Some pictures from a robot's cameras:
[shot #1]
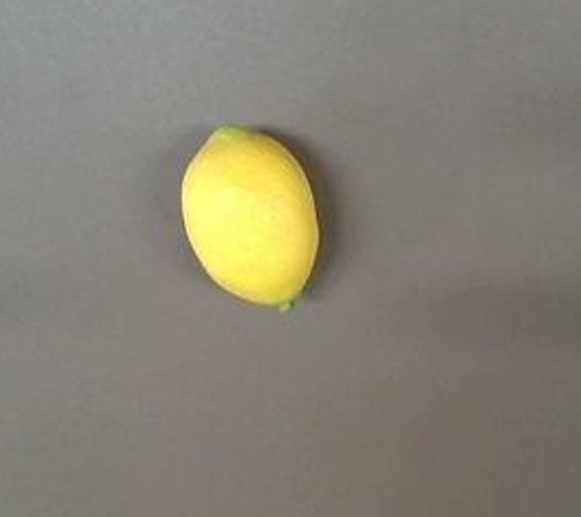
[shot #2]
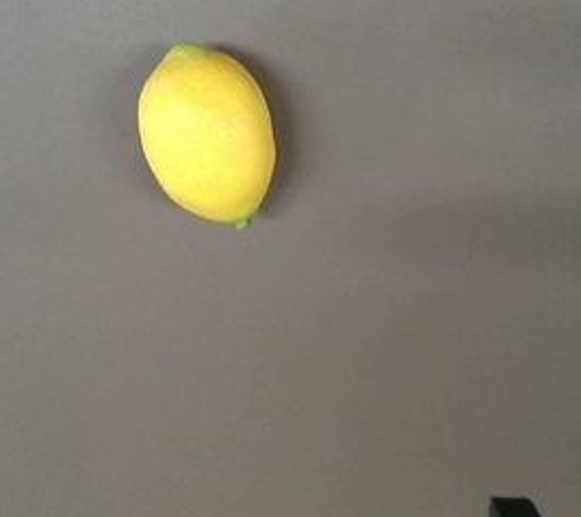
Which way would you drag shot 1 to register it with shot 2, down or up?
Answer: up
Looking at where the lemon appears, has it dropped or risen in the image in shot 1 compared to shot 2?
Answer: dropped
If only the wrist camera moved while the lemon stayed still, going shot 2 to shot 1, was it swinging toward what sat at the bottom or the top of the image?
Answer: the top
